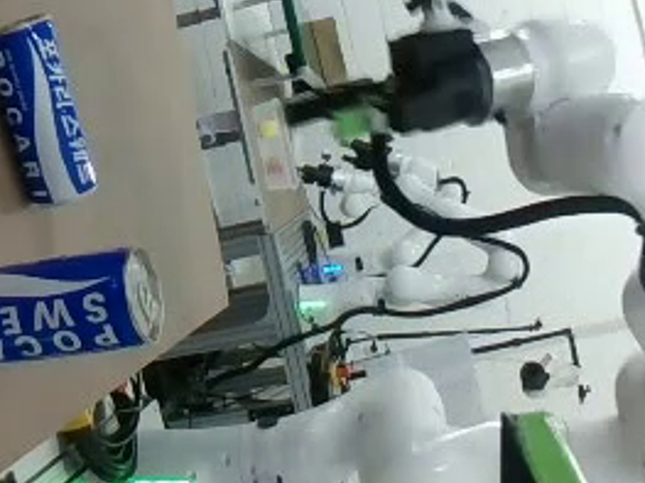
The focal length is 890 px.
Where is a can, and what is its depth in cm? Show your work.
Pixel: (74, 305)
Endpoints: (24, 264), (38, 359)
Span in pixels = √((38 − 24)² + (359 − 264)²) = 96 px
True span ≈ 4.9 cm
Depth = focal length × true span / span in pixels = 890 × 4.9 / 96 = 45.4 cm
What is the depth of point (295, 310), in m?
2.736
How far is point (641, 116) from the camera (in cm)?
74.6
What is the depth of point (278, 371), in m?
3.026
